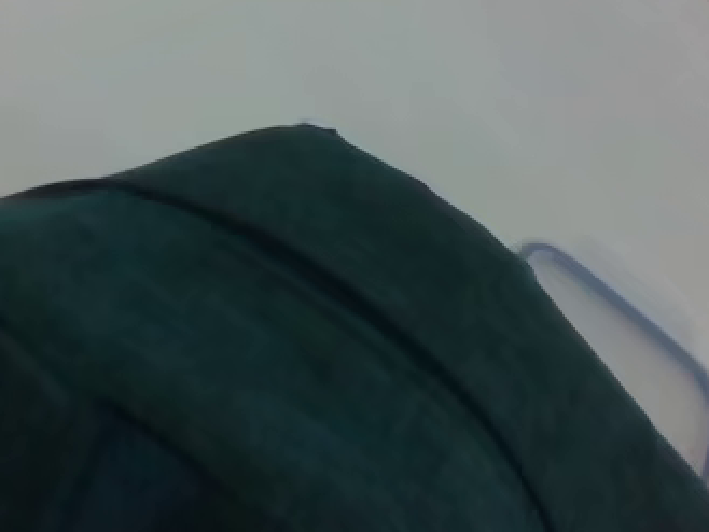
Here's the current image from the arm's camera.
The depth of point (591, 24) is 70.1 centimetres.
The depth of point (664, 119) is 68.0 centimetres.
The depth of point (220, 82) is 50.1 centimetres.
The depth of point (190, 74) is 49.4 centimetres.
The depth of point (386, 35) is 58.7 centimetres.
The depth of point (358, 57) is 56.5 centimetres.
